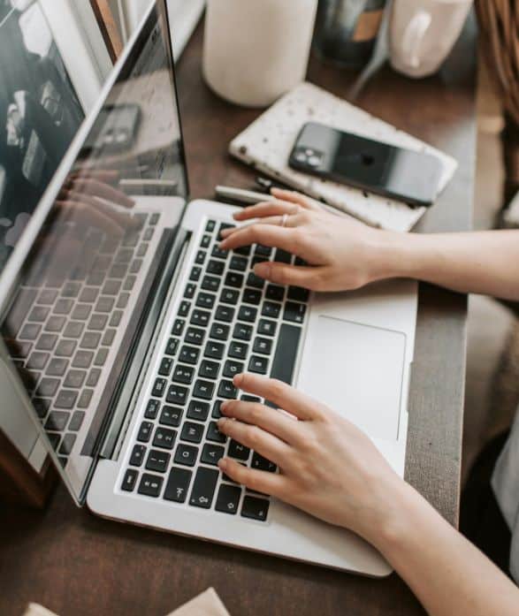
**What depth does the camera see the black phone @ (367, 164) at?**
Somewhere near 87.2 centimetres.

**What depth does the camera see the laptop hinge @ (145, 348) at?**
Somewhere near 73.6 centimetres.

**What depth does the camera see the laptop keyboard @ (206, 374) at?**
Somewhere near 72.8 centimetres.

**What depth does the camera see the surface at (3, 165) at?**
Somewhere near 62.7 centimetres.

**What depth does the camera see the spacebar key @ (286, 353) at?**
Somewhere near 75.1 centimetres.

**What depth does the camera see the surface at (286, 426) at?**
Somewhere near 69.1 centimetres.

